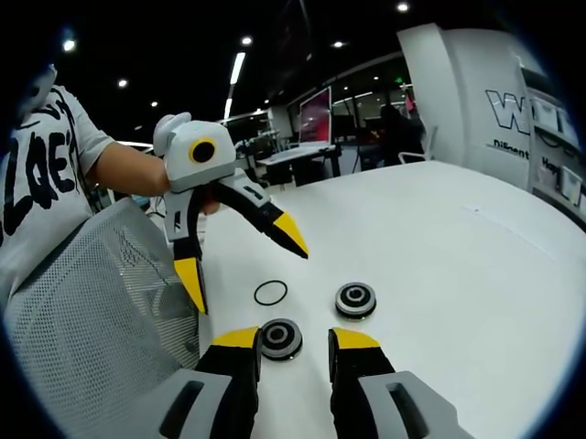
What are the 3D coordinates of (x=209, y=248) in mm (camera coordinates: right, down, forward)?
(-177, 29, 374)

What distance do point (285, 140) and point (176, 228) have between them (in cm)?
500.5

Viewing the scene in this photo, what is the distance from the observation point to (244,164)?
11.184ft

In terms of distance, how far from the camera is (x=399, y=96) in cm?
232.3

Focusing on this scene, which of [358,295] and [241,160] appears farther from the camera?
[241,160]

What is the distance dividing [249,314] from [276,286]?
0.053m

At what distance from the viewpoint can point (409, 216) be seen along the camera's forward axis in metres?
0.342

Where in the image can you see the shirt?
(37, 183)

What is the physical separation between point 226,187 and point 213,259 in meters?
0.180

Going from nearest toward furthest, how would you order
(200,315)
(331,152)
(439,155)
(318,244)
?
1. (200,315)
2. (318,244)
3. (331,152)
4. (439,155)

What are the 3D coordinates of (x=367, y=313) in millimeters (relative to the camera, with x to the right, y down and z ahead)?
(71, 77, 167)

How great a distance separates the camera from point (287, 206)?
506 millimetres

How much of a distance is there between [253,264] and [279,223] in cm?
13.1

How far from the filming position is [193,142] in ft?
0.484

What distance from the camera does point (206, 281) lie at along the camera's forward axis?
27.5 cm

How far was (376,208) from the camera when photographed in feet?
1.301

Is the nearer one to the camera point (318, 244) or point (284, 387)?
point (284, 387)

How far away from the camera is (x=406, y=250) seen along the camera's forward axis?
25.5 cm
